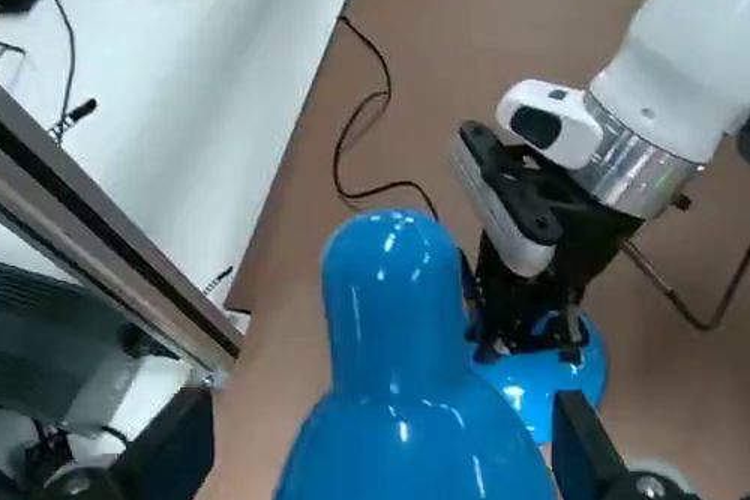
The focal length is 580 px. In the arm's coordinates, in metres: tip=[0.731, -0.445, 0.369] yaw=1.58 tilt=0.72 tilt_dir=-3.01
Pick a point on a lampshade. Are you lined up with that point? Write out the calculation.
Lampshade: pixel (414, 455)
Going straight down, the gripper lands at: (402, 426)
Gap right in the picture ≈ 0.004 m
Gap up in the picture ≈ -0.009 m
Picture right, in the arm's axes = (cos(yaw), sin(yaw)) = (cos(1.58), sin(1.58)) = (-0.009, 1.000)
Picture up, in the arm's axes = (-sin(yaw), cos(yaw)) = (-1.000, -0.009)
Move = gap right · picture right + gap up · picture up = 0.004 · (-0.009, 1.000) + (-0.009) · (-1.000, -0.009) = (0.009, 0.004) m
Target = tip + move = (0.731, -0.445) + (0.009, 0.004) = (0.740, -0.441) m
Length of the move = √(0.009² + 0.004²) = 0.010 m
Lined up (within 0.02 m)? 0.010 < 0.02, so yes
